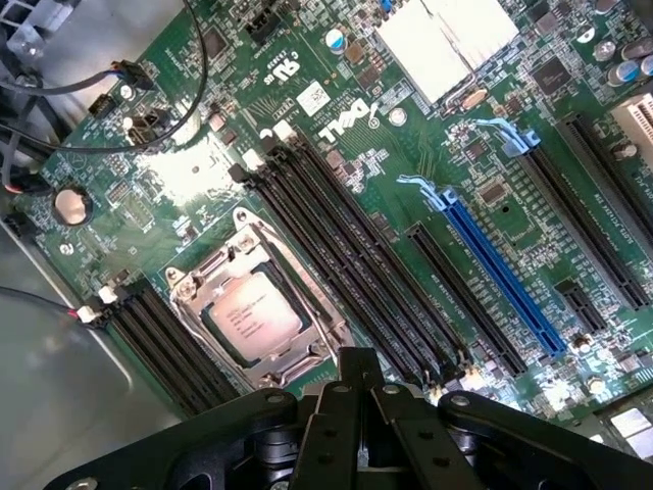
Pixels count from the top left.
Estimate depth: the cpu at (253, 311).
22 centimetres

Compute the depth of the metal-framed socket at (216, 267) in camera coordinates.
22 centimetres

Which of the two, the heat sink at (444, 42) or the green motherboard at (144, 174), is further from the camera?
the green motherboard

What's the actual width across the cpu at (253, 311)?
5 centimetres

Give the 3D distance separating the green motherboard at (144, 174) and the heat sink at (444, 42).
17 centimetres

